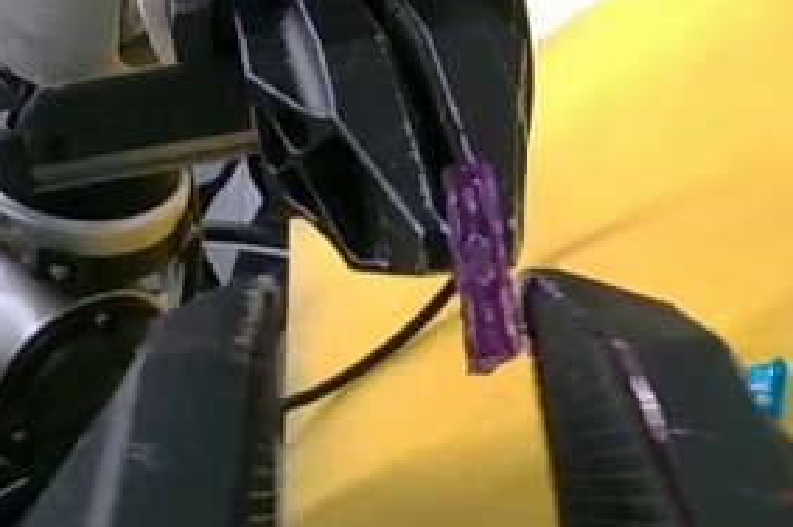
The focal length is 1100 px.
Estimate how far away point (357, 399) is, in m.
0.410
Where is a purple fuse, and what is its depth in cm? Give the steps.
Location: (474, 197)
Opposite edges: (470, 160), (495, 366)
Size in the image = sqrt((495 - 470)**2 + (366 - 160)**2) = 208 px
Physical size ~ 1.9 cm
Depth = focal length * physical size / size in the image = 1100 * 1.9 / 208 = 10.0 cm
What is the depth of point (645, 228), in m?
0.392
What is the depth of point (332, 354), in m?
0.453
